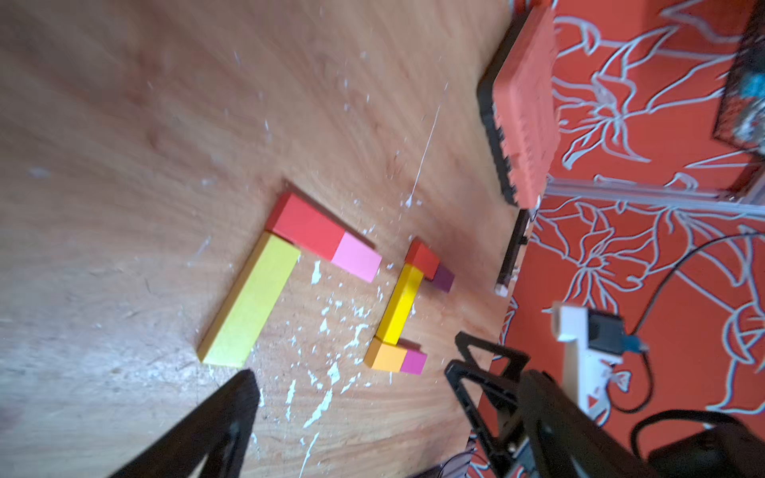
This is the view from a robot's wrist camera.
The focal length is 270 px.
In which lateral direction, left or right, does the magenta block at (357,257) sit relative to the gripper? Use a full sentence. To bring the tool in line with the magenta block at (357,257), nudge it left.
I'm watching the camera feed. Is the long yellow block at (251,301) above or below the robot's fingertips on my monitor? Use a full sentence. The long yellow block at (251,301) appears above the robot's fingertips in the camera image.
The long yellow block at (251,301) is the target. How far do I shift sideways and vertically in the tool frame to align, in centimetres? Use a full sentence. Aligning the claw with the long yellow block at (251,301) in the gripper's frame takes 10 cm to the left and 4 cm down.
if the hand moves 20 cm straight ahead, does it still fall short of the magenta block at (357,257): No.
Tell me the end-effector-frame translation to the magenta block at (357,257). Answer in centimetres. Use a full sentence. Measured from the fingertips in the tool frame, the magenta block at (357,257) lies 3 cm to the left, 5 cm down and 16 cm forward.
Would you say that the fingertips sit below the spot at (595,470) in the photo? No.
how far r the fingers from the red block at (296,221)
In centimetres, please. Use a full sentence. From the fingertips, the distance to the red block at (296,221) comes to 14 cm.
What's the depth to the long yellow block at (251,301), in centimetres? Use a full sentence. The picture puts the long yellow block at (251,301) at a depth of 19 cm.
